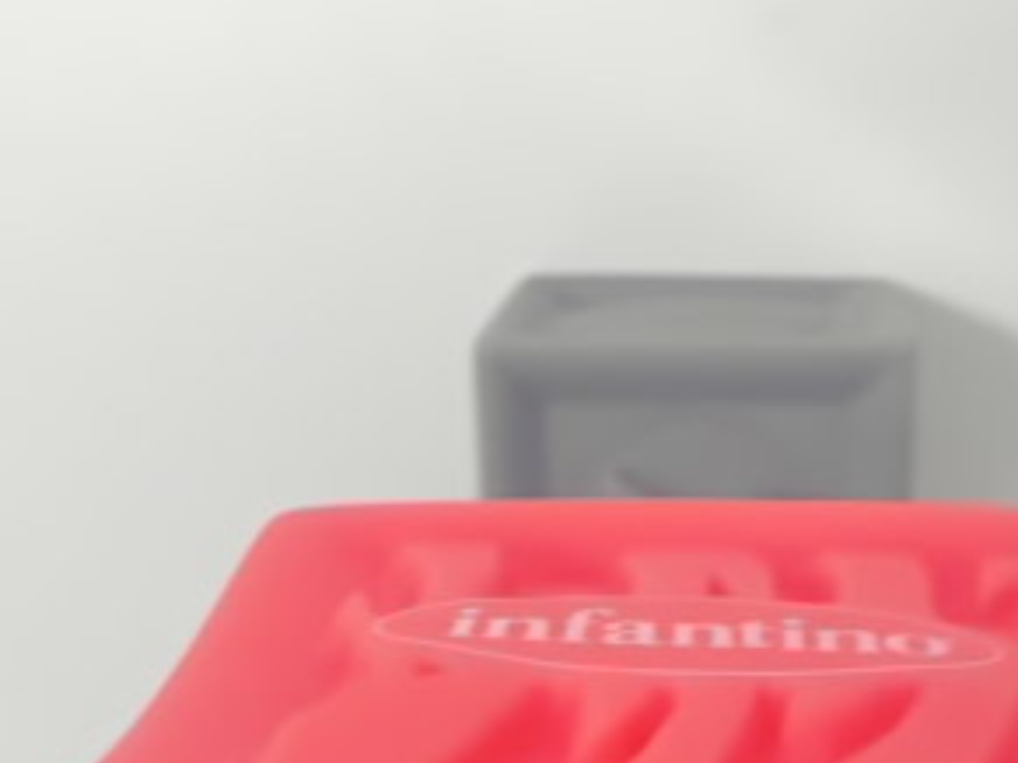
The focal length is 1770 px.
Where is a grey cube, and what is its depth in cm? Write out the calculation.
Position in the image: (624, 383)
Edges: (481, 386), (914, 386)
Apparent size = 914 - 481 = 433 px
Physical size ≈ 5.3 cm
Distance from the camera = focal length × physical size / apparent size = 1770 × 5.3 / 433 = 21.7 cm
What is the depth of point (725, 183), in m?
0.257
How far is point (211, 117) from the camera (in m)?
0.255
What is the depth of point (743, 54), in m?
0.252
